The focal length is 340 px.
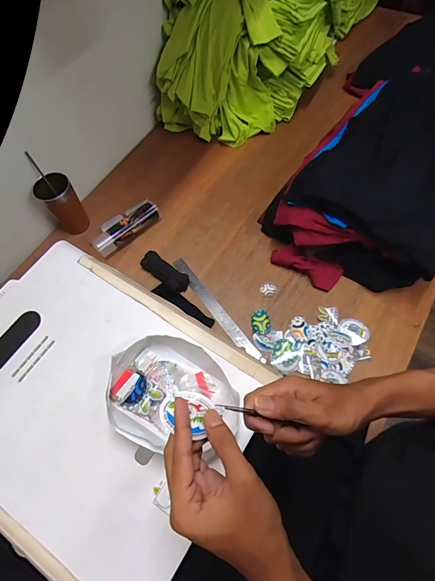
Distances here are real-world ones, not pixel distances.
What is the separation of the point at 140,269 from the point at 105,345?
11.73 inches

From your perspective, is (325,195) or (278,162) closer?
(325,195)

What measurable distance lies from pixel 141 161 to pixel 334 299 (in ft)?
2.216

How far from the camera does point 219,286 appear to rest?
80.2 cm

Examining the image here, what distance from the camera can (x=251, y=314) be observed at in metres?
0.767

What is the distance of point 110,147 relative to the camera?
1.077 m

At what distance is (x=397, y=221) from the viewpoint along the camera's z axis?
69.8 centimetres

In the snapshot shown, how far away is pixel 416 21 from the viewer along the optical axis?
1.153 m

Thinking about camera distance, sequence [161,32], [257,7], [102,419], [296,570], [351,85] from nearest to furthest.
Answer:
[296,570] → [102,419] → [257,7] → [161,32] → [351,85]

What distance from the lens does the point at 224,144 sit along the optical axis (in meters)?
1.000

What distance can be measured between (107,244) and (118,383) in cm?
40.8

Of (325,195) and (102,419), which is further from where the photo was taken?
(325,195)

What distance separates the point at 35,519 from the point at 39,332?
0.911 ft

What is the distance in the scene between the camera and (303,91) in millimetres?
1008

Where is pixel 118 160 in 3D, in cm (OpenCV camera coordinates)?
(-32.3, -42.3, 111.4)

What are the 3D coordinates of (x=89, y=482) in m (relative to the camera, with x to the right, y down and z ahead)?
(-0.186, 0.278, 0.497)

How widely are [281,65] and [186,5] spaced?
273 millimetres

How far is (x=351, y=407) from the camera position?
33.4 cm

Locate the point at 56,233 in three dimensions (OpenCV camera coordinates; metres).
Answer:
(-0.428, -0.150, 0.911)

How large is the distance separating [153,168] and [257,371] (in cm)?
70.3

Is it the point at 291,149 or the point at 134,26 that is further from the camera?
the point at 291,149

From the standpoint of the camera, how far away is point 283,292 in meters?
0.796

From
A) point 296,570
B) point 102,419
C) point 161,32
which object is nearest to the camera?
point 296,570
